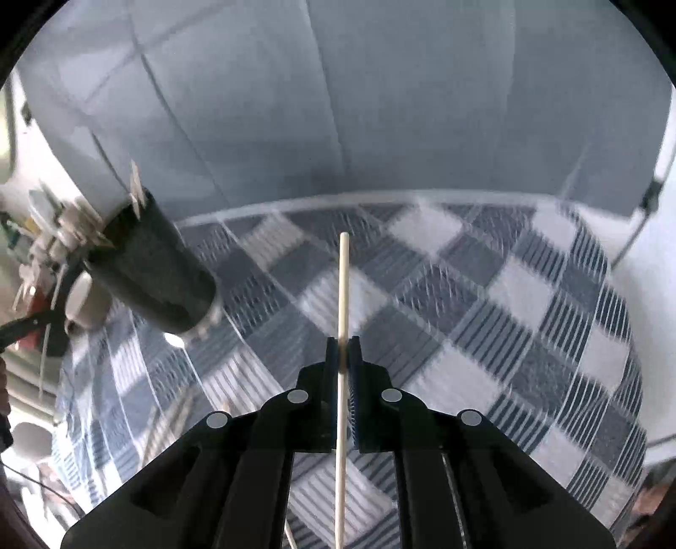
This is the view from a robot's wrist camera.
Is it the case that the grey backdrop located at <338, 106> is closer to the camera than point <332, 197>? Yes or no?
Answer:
Yes.
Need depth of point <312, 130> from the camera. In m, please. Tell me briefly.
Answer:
The estimated depth of point <312, 130> from the camera is 0.272 m.
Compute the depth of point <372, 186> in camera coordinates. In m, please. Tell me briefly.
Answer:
From the viewpoint of this photo, point <372, 186> is 0.343 m away.
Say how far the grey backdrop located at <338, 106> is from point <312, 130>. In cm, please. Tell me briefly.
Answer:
As the crow flies, the grey backdrop located at <338, 106> to point <312, 130> is 4.5 cm.
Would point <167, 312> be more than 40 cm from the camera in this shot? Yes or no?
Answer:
No.
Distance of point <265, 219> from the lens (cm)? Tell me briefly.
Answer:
From where the picture was taken, point <265, 219> is about 38.1 cm away.
